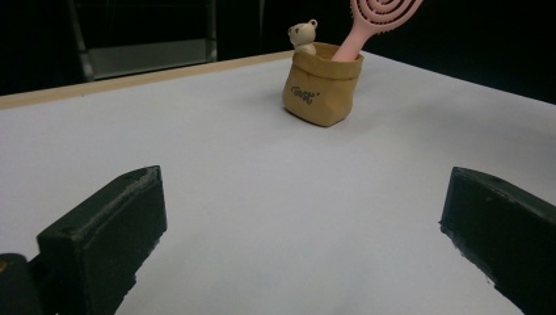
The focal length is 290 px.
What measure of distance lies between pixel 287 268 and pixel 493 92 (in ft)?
1.876

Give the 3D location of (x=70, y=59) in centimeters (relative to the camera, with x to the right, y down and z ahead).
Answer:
(-95.9, -45.1, 130.2)

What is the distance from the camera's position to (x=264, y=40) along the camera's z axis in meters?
1.878

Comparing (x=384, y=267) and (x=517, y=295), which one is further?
(x=384, y=267)

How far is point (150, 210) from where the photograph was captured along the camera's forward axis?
7.8cm

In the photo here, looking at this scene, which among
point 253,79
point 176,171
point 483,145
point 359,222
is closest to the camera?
point 359,222

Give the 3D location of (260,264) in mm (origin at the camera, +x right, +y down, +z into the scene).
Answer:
(-11, 65, 173)

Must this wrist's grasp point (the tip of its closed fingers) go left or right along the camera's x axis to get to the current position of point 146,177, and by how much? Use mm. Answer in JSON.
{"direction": "left", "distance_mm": 46}

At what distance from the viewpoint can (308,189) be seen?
9.36 inches

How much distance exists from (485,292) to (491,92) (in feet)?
1.619

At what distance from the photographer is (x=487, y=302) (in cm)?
16.9

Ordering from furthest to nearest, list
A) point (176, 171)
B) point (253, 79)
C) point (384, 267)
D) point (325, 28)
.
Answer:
point (325, 28) > point (253, 79) > point (176, 171) > point (384, 267)

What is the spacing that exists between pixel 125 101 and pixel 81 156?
11.7 centimetres

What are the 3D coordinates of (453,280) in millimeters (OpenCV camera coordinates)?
(111, 78, 180)

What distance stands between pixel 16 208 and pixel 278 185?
0.181 metres

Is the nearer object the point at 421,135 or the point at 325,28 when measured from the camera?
the point at 421,135

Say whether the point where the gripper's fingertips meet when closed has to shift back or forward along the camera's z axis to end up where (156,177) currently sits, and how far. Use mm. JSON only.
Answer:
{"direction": "back", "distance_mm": 31}

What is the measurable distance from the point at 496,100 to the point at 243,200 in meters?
0.513

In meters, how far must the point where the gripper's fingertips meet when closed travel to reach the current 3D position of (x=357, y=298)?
0.094

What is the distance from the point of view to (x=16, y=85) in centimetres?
113.6

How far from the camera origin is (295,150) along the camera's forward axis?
288 mm

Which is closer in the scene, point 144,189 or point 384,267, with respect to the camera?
point 144,189

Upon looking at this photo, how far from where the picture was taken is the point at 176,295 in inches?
5.94

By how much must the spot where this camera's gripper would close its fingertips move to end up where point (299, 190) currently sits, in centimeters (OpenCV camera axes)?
(0.8, 2.0, 12.2)

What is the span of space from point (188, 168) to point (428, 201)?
20.7 centimetres

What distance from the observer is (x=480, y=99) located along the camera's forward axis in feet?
1.631

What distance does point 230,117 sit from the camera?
332 mm
